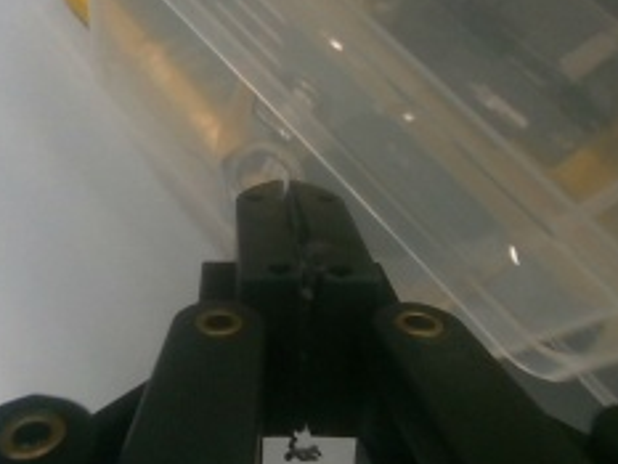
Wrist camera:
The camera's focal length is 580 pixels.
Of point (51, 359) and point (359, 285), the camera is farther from point (51, 359).
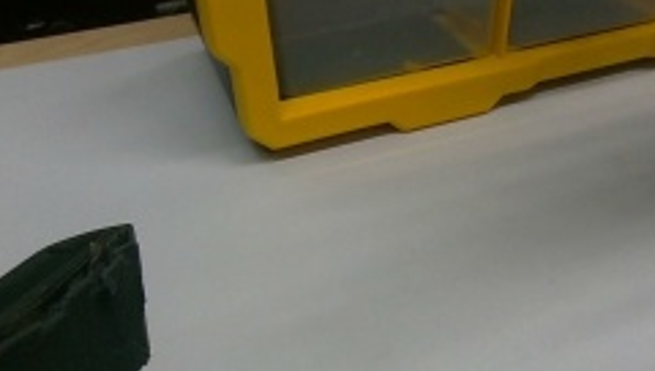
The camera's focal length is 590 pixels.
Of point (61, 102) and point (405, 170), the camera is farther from point (61, 102).
